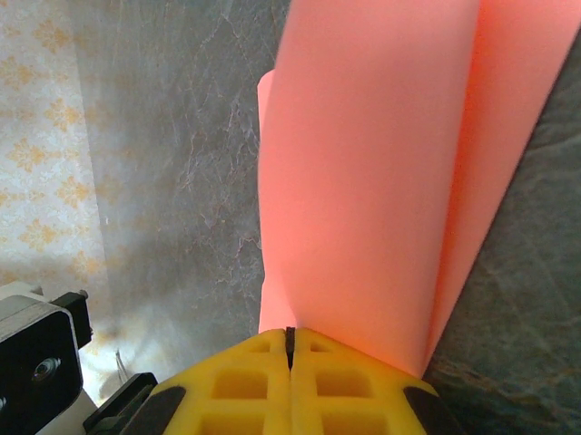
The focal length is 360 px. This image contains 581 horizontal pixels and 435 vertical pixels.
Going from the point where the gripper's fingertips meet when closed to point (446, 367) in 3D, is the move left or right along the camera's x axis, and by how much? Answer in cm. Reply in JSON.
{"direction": "right", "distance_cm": 2.7}

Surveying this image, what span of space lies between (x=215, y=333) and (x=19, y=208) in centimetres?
62.4

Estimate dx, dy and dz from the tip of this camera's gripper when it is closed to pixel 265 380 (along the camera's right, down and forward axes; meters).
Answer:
(-0.006, -0.002, -0.023)

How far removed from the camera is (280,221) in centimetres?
9.7

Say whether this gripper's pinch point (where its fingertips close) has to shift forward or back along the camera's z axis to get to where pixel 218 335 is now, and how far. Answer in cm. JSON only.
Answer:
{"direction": "forward", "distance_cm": 7.2}

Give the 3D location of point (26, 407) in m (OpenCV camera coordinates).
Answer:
(-0.093, 0.067, 0.122)

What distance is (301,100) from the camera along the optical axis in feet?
0.275

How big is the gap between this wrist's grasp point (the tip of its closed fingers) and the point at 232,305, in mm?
58

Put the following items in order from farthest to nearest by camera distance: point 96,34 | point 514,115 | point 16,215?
point 16,215
point 96,34
point 514,115

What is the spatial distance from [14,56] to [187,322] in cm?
66.8

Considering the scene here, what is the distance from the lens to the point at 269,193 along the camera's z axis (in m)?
0.099

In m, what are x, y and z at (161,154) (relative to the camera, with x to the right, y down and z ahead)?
(-0.079, -0.036, 0.209)

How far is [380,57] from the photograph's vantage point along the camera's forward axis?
65 mm

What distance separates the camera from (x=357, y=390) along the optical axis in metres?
0.071

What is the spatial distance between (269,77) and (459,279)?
0.238 ft

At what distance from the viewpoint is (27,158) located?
0.615 meters

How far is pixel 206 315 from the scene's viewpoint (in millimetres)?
176

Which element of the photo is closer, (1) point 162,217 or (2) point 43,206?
(1) point 162,217

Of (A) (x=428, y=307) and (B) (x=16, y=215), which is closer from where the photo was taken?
(A) (x=428, y=307)

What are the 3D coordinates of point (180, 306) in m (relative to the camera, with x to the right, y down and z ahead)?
(-0.070, 0.057, 0.218)

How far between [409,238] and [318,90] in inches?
1.53

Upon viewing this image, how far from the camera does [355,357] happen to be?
75mm

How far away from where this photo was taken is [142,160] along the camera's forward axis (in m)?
0.256

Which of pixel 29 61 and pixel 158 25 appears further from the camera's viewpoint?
pixel 29 61

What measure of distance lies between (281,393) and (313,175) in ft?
0.154

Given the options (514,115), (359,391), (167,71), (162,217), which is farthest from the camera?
(162,217)

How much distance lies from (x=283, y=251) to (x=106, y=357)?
2.416 feet
